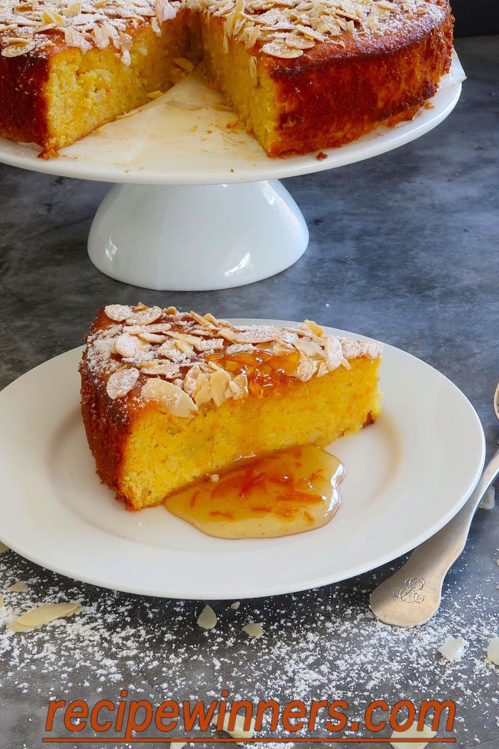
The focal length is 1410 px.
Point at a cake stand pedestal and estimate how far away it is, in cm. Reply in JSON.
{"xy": [197, 235], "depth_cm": 65.7}
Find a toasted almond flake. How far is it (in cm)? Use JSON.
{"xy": [43, 616], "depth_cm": 46.2}
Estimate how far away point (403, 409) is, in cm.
52.8
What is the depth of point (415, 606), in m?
0.460
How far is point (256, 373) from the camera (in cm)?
49.9
